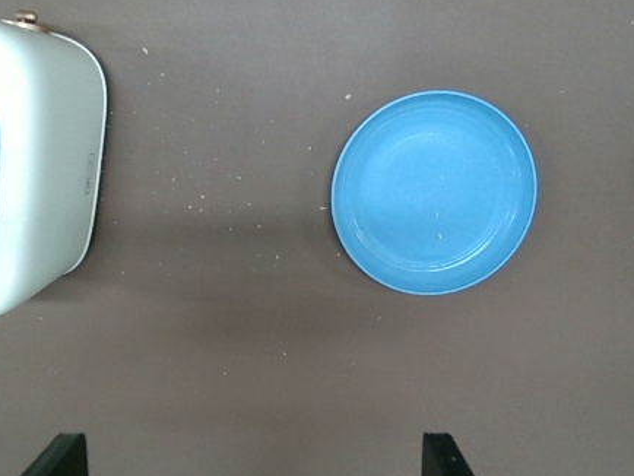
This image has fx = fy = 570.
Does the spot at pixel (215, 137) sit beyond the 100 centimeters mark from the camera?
no
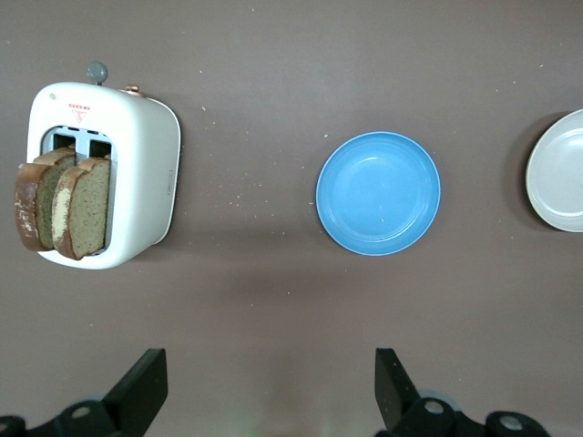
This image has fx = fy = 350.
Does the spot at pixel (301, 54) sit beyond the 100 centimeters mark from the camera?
no
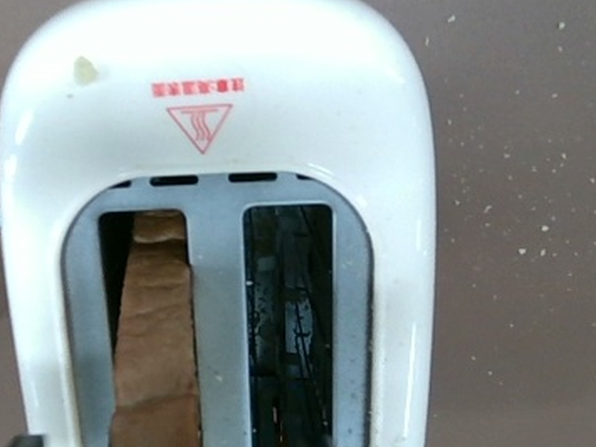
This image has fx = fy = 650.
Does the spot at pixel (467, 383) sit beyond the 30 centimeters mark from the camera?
yes
